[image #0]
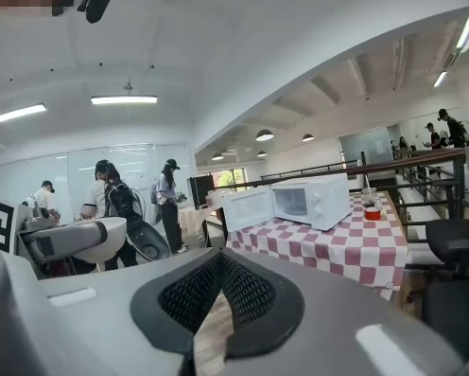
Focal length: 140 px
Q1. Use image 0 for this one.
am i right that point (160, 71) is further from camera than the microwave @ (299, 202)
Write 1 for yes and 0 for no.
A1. 1

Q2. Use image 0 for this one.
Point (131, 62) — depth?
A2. approx. 1.73 meters

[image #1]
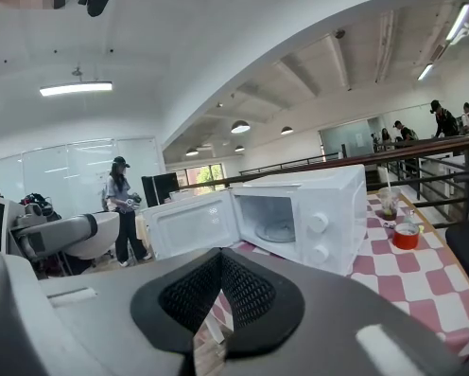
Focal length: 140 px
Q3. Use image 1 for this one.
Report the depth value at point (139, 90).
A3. approx. 2.61 meters

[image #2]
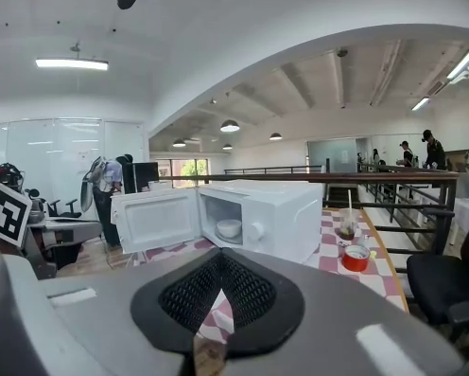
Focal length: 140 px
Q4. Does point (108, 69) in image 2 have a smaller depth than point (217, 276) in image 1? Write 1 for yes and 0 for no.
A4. 0

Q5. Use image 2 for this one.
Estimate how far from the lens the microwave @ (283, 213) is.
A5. approx. 0.31 meters

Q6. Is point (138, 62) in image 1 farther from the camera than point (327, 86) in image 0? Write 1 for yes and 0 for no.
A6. 0

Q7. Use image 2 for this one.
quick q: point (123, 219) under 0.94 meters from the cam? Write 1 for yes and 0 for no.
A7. 1

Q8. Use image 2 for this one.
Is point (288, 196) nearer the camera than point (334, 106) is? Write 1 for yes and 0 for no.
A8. 1

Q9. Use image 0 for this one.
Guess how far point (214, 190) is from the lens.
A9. approx. 2.34 meters

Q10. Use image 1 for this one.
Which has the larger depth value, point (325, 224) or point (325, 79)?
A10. point (325, 79)

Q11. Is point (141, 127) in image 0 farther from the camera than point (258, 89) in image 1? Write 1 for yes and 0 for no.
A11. 0

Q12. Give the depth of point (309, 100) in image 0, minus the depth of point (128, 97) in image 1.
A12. 2.03 meters

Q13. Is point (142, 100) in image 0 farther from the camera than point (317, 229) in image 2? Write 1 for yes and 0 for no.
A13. 1

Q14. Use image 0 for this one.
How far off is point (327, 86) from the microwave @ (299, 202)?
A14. approx. 5.12 meters

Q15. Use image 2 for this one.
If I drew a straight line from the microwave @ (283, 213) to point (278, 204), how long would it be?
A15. approx. 0.03 meters

